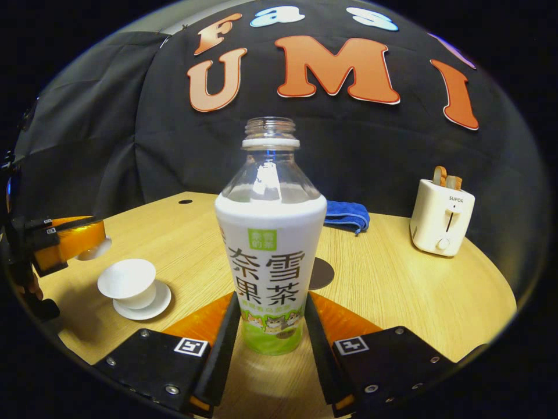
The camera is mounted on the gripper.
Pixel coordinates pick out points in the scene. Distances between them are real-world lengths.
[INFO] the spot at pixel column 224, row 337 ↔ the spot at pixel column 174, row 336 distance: 1.1 inches
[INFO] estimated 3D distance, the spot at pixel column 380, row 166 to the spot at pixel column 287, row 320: 19.1 inches
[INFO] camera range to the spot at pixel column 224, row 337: 3.0 inches
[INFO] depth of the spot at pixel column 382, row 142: 16.1 inches
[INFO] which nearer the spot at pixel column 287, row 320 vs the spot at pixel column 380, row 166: the spot at pixel column 287, row 320
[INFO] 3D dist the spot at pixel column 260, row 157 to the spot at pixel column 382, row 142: 18.2 inches
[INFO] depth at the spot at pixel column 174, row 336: 2.4 inches
